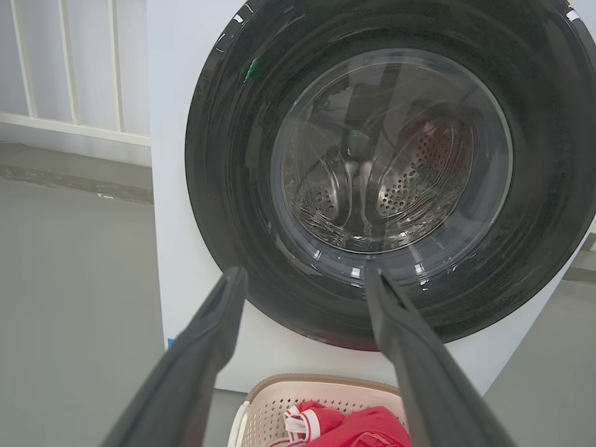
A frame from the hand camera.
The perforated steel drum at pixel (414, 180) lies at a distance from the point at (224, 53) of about 25.9 cm.
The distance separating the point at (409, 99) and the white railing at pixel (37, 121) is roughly 125.7 cm.
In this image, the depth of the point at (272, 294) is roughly 39.9 cm.
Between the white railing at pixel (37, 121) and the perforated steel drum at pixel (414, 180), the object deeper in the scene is the white railing.
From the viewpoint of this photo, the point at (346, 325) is 40.5 cm away.
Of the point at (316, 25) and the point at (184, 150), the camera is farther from the point at (184, 150).
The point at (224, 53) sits 27.7 cm from the camera.
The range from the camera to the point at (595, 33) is 26.9 cm.
